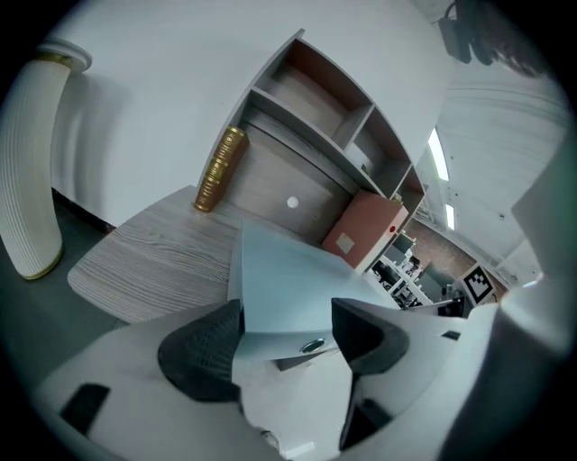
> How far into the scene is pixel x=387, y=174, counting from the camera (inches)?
20.0 inches
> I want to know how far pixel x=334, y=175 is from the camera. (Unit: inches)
19.7 inches
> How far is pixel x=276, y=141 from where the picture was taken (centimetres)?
40.7 centimetres
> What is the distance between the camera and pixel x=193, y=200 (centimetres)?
33.4 centimetres
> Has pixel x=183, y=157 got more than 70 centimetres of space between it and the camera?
Nope
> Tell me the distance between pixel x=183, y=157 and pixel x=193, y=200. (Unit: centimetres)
19.0 centimetres
